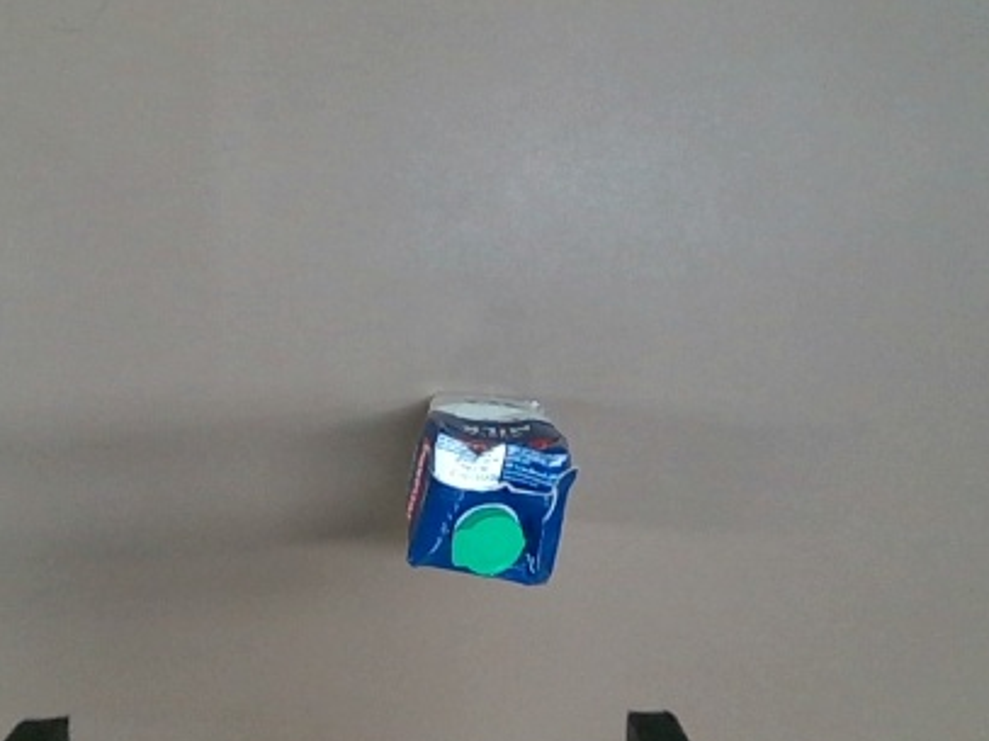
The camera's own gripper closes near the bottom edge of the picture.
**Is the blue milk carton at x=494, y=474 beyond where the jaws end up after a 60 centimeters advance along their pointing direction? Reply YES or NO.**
NO

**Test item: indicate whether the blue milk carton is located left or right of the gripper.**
right

